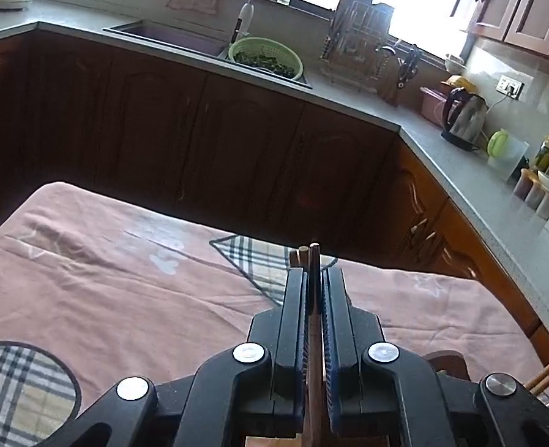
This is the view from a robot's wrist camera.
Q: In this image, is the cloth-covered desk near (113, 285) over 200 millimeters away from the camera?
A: yes
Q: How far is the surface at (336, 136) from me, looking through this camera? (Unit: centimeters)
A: 141.9
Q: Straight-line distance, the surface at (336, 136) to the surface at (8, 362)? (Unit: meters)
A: 1.330
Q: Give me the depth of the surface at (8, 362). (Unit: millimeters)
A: 259
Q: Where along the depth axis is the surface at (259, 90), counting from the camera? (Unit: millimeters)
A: 1325
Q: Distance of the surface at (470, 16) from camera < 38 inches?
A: no
